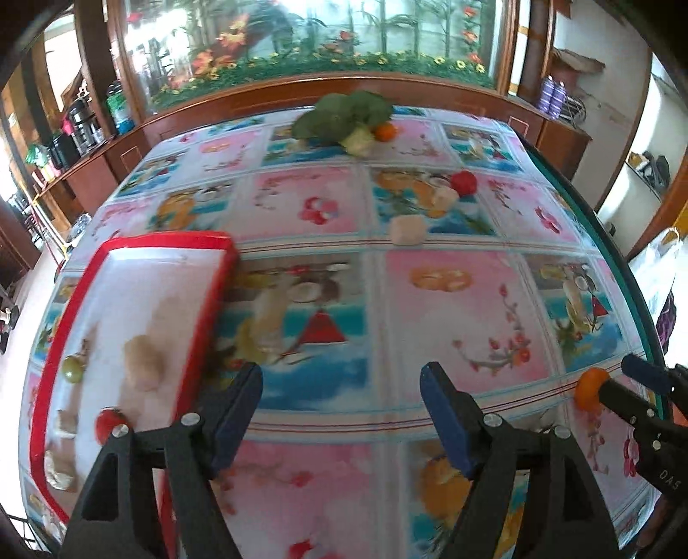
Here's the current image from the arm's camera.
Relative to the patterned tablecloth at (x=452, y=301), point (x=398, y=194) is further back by 2.9 in.
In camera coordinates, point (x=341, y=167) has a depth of 11.7 in.
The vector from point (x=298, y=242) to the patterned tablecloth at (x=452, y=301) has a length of 5.4 in.
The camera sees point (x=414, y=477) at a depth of 4.9 in.
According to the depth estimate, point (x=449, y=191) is 9.5 in from the camera.
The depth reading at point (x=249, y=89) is 31.9 in.
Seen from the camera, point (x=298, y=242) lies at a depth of 8.9 in.
